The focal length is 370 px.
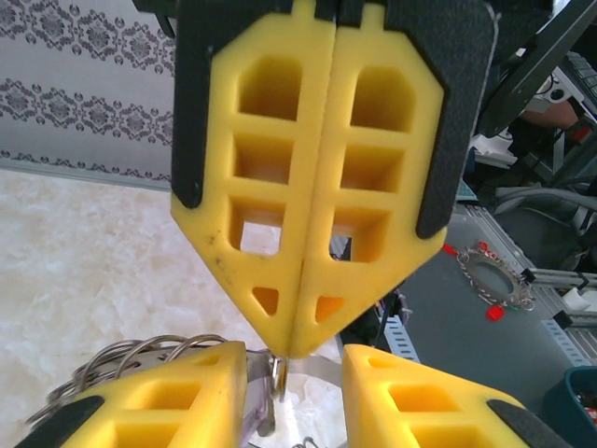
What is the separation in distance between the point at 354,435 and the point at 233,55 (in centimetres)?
7.9

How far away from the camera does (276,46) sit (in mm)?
61

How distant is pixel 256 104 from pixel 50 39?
0.64 meters

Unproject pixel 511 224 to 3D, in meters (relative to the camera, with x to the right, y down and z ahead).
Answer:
(0.660, -0.008, 1.095)

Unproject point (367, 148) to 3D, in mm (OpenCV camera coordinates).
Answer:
(13, -14, 65)

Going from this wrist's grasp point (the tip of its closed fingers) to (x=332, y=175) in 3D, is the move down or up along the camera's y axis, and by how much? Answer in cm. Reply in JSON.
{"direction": "up", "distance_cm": 4.4}

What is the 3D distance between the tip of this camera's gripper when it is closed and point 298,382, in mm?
403

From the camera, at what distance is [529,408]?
54.8 cm

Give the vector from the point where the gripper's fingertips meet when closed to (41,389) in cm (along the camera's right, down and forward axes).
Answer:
(-25.5, 13.0, 27.4)

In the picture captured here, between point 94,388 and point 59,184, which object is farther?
point 59,184

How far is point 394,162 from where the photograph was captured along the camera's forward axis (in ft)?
0.23

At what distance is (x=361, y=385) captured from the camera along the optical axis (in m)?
0.07

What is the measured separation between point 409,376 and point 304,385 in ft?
1.39

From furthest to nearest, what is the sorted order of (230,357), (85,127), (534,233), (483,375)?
(534,233)
(85,127)
(483,375)
(230,357)

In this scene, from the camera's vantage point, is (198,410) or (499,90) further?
(499,90)

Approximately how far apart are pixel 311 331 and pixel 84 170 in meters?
0.74

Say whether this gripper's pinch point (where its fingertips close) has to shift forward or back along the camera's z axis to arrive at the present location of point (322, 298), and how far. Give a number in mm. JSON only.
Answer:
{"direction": "back", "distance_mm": 19}

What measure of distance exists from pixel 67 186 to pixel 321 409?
0.51 metres

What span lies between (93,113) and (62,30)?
0.13 meters

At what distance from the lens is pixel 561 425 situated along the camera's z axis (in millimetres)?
525

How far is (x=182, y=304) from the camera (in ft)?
1.61

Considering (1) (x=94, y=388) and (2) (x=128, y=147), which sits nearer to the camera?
(1) (x=94, y=388)

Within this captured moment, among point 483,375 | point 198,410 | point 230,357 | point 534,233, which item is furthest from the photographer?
point 534,233

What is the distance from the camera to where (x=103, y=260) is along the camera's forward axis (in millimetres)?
504

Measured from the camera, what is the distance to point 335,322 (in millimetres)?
73

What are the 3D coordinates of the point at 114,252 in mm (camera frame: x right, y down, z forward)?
(-253, 36, 520)

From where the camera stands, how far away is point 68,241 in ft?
1.67
